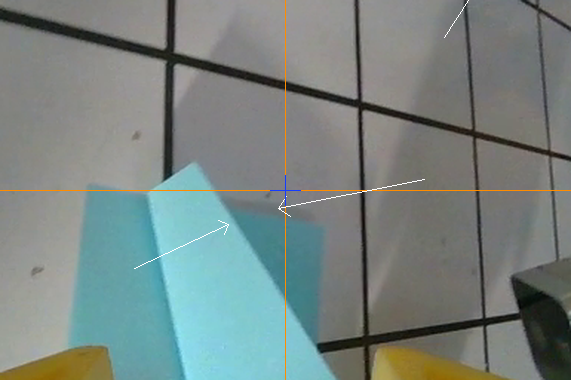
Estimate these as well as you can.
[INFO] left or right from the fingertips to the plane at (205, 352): Left
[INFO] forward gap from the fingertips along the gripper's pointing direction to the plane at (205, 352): 2.7 inches
